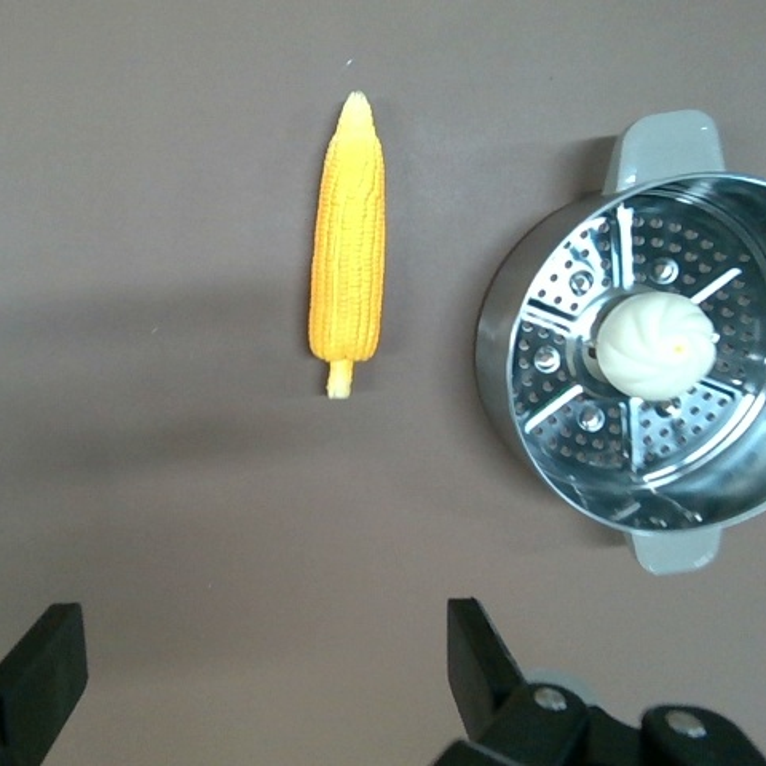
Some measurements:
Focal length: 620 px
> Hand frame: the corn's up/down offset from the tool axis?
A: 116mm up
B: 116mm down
A
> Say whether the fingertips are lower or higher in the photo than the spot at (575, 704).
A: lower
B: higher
B
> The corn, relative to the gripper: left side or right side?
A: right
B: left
A
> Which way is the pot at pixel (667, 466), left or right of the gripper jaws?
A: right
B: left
A
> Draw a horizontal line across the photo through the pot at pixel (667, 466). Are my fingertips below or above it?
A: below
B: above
A
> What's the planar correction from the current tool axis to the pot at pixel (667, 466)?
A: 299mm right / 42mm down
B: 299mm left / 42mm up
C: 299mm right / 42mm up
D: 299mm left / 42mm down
A
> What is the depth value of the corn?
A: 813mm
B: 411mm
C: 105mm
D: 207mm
B
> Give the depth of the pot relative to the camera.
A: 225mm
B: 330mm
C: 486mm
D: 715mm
C
